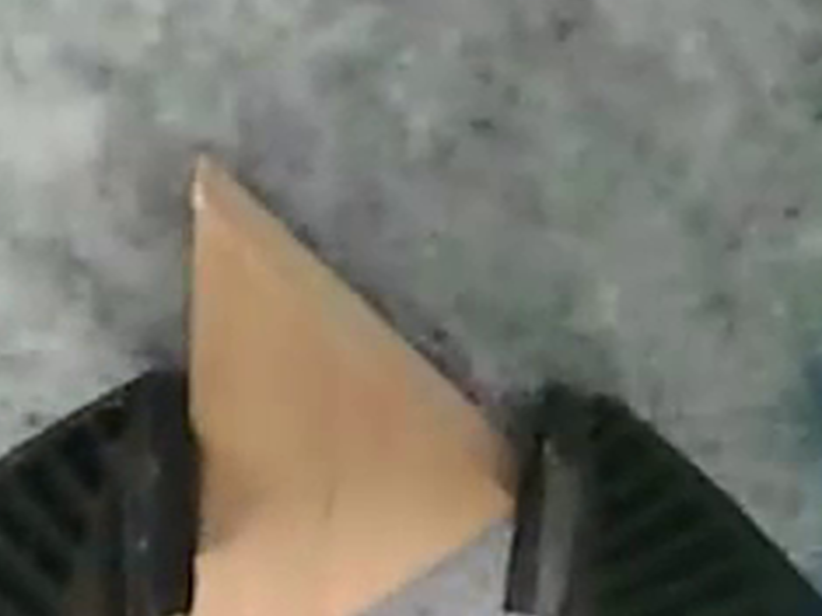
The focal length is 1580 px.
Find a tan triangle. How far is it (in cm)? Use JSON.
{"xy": [351, 470], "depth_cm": 11.4}
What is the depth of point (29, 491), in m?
0.11
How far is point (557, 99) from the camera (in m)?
0.11
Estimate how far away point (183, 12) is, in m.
0.11
